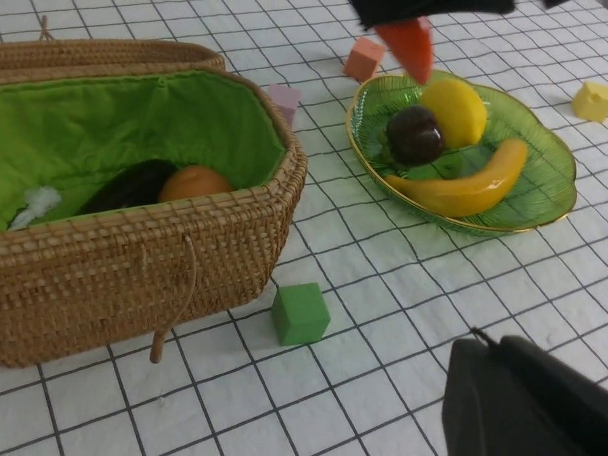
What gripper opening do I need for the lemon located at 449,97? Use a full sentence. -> For the lemon located at 449,97, the width is 2.0 inches.
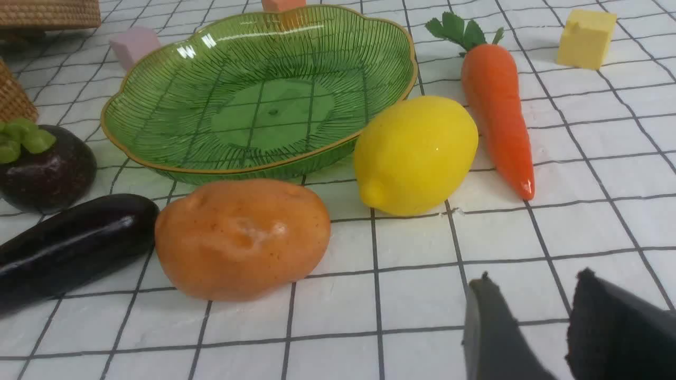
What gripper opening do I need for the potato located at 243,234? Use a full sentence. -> For the potato located at 243,234, the width is 2.5 inches.
